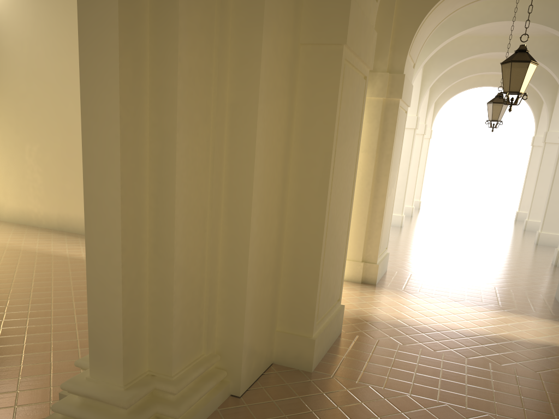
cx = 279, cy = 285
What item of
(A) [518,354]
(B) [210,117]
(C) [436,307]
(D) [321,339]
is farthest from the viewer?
(C) [436,307]

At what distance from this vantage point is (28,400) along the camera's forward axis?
15.2 feet

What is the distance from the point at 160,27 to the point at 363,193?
20.9ft

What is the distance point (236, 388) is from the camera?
4.99 metres

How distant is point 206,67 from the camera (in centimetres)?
394

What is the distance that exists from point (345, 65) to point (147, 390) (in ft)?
12.4

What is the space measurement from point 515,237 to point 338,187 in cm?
1480

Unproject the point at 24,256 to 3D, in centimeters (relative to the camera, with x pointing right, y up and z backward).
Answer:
(-520, 60, -974)

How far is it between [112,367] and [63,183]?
956 centimetres

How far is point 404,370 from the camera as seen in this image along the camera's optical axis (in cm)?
595

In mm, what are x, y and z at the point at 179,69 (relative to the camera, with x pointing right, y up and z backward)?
(-749, 1626, -3595)

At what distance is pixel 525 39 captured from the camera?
15.5 metres

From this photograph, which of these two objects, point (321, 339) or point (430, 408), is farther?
point (321, 339)

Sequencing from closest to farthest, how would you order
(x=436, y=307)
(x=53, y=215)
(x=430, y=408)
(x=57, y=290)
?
1. (x=430, y=408)
2. (x=57, y=290)
3. (x=436, y=307)
4. (x=53, y=215)

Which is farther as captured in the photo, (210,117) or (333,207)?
(333,207)

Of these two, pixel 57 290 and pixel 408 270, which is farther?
pixel 408 270

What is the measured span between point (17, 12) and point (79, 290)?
795 centimetres

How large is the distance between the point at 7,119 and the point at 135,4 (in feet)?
35.6

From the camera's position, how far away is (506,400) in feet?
17.8

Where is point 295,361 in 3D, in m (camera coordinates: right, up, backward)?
(0.19, -0.92, -5.74)

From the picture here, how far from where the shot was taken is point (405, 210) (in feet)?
71.1

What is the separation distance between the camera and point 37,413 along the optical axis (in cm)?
443

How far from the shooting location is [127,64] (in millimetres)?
3423
